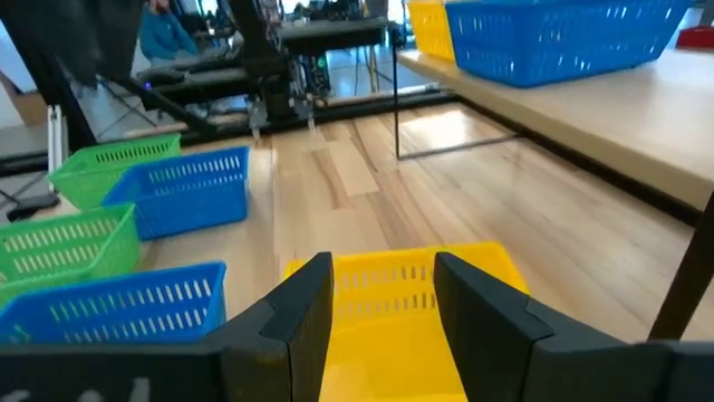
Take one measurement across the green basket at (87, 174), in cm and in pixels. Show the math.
True size ≈ 14.1 cm
Edge pixels: (63, 194), (153, 137)
Apparent size = √((153 − 63)² + (194 − 137)²) = 107 px
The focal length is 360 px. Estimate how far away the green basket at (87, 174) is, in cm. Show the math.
Distance from the camera = focal length × true size / apparent size = 360 × 14.1 / 107 = 47.4 cm
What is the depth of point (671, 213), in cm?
35.9
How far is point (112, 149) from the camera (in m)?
0.555
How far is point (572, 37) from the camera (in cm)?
24.2
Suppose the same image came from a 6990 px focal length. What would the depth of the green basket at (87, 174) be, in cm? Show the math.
Distance from the camera = focal length × true size / apparent size = 6990 × 14.1 / 107 = 921.1 cm
